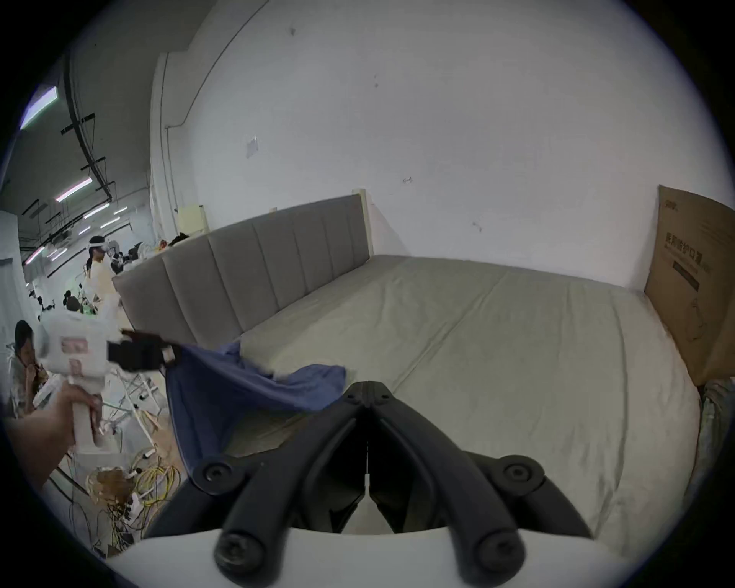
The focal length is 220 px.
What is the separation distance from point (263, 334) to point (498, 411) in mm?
680

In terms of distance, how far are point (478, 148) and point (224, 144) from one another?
255.3cm

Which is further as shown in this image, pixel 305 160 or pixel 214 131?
pixel 214 131

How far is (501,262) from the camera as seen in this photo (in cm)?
86.5

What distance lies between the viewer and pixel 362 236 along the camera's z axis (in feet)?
3.705

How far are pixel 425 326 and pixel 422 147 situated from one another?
2.645ft

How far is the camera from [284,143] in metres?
1.260

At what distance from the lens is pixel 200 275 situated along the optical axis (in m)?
0.527

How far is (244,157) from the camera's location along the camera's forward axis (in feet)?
5.225

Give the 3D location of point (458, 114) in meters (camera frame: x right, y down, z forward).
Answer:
(0.385, -0.767, 0.663)

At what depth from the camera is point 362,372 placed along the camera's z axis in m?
0.462

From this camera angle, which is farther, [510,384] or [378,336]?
[378,336]

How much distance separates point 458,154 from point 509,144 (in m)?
0.230

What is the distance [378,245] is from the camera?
122.6cm

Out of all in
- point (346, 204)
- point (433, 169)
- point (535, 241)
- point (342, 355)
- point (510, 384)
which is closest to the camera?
point (510, 384)

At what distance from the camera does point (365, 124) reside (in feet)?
2.983

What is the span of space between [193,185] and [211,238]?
148.48 inches

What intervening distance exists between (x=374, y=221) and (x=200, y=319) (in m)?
0.969

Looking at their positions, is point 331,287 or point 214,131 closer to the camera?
point 331,287

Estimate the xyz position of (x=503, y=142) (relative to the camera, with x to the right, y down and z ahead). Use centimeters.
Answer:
(55.1, -61.6, 62.3)

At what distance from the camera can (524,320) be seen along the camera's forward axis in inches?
20.15

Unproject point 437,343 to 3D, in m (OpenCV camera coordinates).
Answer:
(0.171, 0.121, 0.505)

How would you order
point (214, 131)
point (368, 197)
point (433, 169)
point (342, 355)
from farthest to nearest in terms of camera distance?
point (214, 131), point (368, 197), point (433, 169), point (342, 355)
